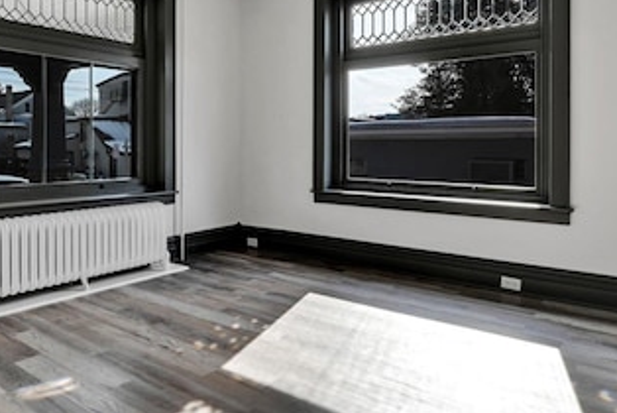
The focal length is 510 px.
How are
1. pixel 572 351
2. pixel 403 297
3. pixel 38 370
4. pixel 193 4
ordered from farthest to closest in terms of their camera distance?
pixel 193 4 > pixel 403 297 > pixel 572 351 > pixel 38 370

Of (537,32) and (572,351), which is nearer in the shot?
(572,351)

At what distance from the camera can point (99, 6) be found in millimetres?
3945

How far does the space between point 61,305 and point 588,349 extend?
315 centimetres

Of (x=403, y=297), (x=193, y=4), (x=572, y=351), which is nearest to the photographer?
(x=572, y=351)

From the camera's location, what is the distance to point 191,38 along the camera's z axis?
4.65m

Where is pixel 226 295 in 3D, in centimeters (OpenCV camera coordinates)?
(-62, 63, 375)

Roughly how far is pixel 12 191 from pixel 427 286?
319 centimetres

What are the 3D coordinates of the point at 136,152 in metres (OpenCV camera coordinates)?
(-1.59, -0.50, 4.46)

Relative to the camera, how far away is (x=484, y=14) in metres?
4.17

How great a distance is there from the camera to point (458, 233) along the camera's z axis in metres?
4.33

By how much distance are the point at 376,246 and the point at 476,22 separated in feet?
6.67

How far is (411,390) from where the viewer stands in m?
2.53

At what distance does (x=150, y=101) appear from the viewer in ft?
14.7

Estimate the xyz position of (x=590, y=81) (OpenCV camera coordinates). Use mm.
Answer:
(1857, -874, 3723)

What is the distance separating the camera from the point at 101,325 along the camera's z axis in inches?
120

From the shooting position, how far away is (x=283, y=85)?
5.04 meters

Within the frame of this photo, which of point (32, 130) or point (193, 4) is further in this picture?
point (193, 4)

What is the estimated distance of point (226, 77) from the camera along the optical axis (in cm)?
513

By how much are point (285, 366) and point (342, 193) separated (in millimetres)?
2385

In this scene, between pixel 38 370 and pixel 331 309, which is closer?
pixel 38 370

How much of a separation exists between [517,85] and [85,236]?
347 cm

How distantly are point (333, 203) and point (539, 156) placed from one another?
5.64 feet
